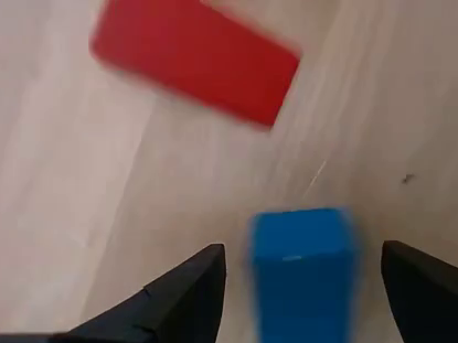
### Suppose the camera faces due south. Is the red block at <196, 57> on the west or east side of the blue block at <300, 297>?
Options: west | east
east

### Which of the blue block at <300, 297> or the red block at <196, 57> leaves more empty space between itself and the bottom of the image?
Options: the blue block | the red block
the red block

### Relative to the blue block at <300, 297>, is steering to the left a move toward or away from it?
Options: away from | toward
away from

